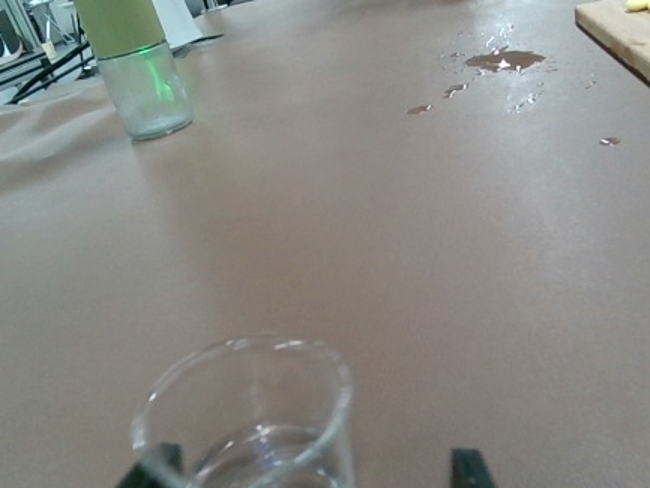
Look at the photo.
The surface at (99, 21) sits 21.9 inches from the camera.
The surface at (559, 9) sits 27.3 inches from the camera.
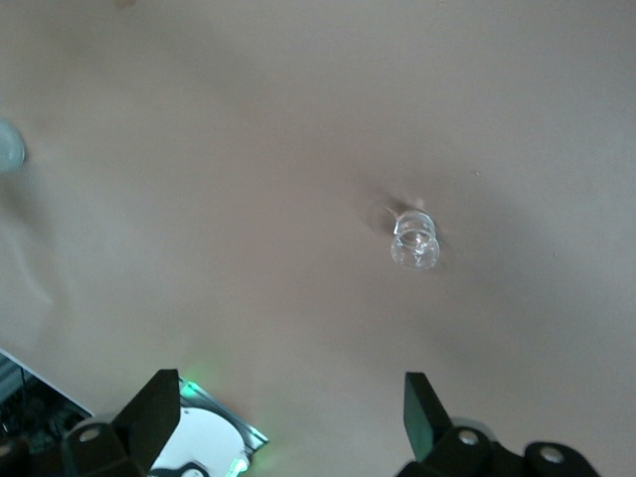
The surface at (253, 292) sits 21.5 inches from the camera.
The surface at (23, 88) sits 19.2 inches from the camera.
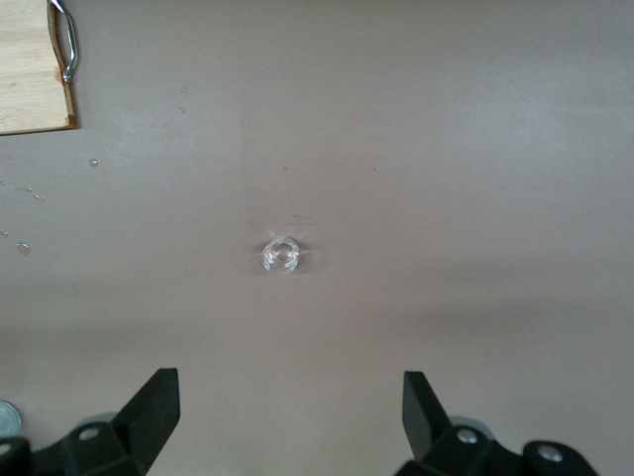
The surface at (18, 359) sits 24.0 inches from the camera.
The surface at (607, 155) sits 22.0 inches from the camera.
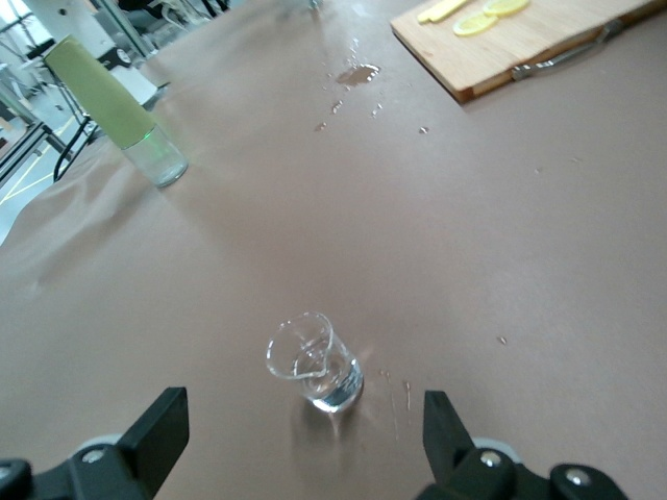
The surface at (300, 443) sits 10.8 inches from the camera.
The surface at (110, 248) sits 23.9 inches from the camera.
